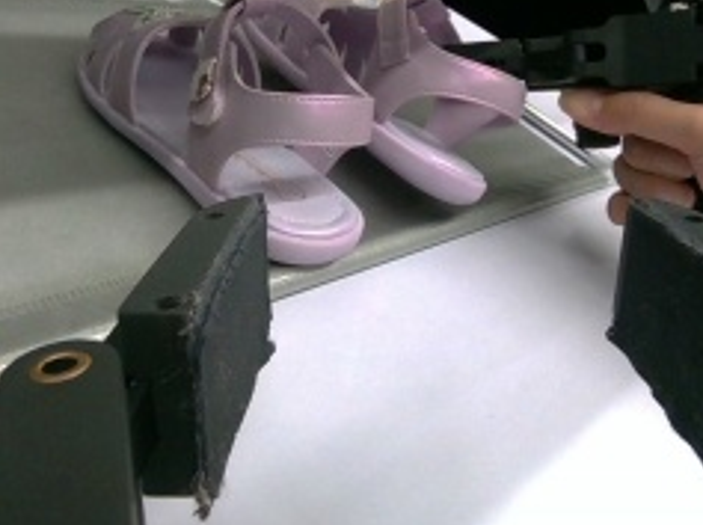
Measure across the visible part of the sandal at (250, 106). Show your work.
True size ≈ 8.3 cm
Opposite edges: (181, 186), (318, 31)
Apparent size = sqrt((318 - 181)^2 + (186 - 31)^2) = 207 px
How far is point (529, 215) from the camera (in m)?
0.352
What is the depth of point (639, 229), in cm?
10.3
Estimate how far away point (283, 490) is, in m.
0.172
